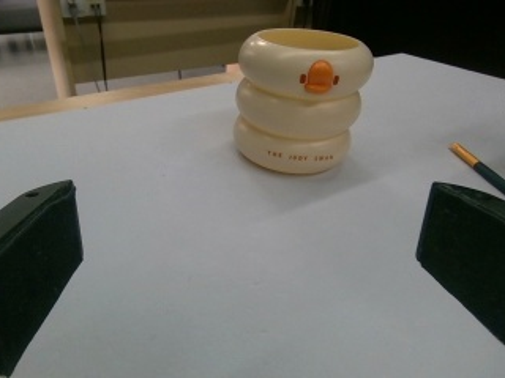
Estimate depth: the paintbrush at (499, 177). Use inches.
Roughly 11.3 in from the viewpoint.

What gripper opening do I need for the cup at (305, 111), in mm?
98 mm, roughly.

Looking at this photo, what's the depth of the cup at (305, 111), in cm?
25.1 cm.

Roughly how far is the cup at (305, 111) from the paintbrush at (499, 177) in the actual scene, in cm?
Approximately 18.5 cm.

